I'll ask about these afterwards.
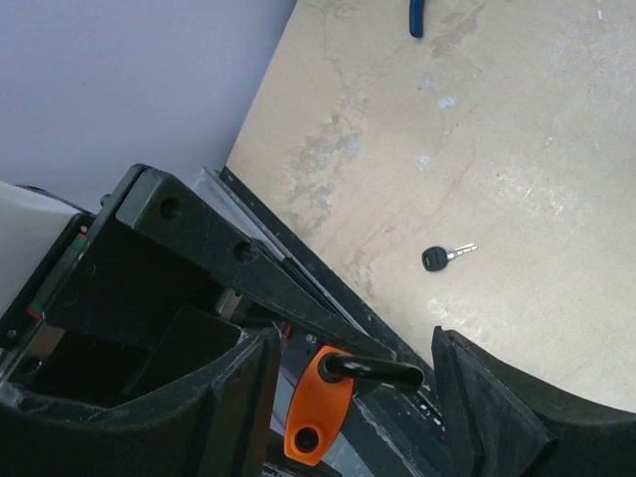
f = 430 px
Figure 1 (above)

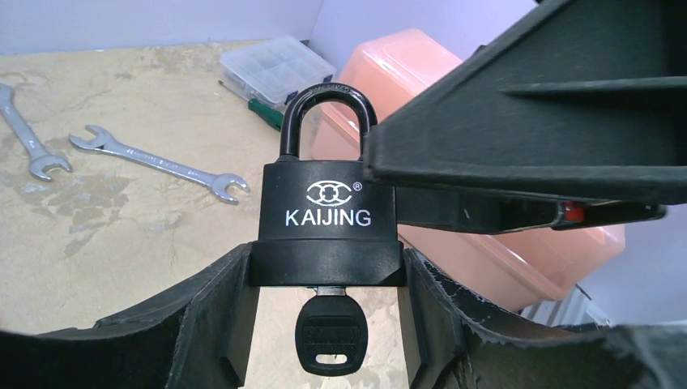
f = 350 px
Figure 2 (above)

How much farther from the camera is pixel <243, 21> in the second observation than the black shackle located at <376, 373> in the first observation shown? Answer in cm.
56.5

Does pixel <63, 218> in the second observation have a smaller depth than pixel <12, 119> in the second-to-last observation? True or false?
True

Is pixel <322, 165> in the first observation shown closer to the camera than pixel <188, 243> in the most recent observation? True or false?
False

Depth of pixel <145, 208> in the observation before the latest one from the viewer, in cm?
14.8

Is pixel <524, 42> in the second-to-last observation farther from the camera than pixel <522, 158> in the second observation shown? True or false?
True

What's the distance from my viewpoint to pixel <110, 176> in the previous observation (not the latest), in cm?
68.8

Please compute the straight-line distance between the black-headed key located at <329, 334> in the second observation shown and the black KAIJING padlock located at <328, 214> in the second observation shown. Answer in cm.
4.2

